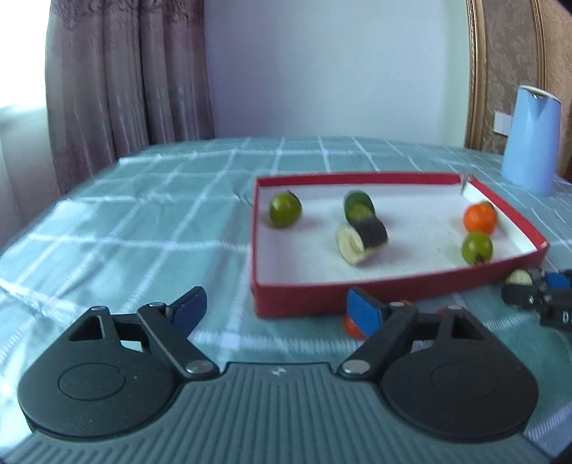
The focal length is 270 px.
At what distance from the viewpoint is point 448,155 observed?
0.543 meters

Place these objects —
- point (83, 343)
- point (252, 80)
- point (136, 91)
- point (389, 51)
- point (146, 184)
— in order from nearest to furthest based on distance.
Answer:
1. point (83, 343)
2. point (146, 184)
3. point (136, 91)
4. point (389, 51)
5. point (252, 80)

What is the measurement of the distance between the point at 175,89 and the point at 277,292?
4.030 ft

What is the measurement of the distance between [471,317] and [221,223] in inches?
10.16

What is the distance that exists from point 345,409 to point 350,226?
0.179 m

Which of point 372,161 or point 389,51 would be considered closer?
point 372,161

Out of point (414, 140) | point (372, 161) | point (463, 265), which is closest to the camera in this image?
point (463, 265)

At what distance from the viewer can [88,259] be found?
0.236 meters

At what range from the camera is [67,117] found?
0.603 metres

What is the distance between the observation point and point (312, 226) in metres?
0.281

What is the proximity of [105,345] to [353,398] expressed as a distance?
0.226 feet

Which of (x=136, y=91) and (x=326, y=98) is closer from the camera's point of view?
(x=136, y=91)

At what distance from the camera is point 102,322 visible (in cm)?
7.6

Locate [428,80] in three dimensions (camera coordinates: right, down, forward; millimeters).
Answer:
(636, -617, 873)

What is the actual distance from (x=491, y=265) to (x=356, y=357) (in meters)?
0.183

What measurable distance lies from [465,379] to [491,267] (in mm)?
177

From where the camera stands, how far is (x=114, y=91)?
691 mm

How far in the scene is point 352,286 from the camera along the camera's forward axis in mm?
162

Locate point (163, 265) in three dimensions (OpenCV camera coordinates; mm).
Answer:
(-108, 37, 232)

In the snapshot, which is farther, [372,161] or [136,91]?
[136,91]

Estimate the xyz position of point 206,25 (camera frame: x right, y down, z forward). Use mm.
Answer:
(-366, -1018, 1032)

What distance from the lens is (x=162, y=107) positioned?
91.6 cm

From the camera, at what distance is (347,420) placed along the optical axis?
43mm
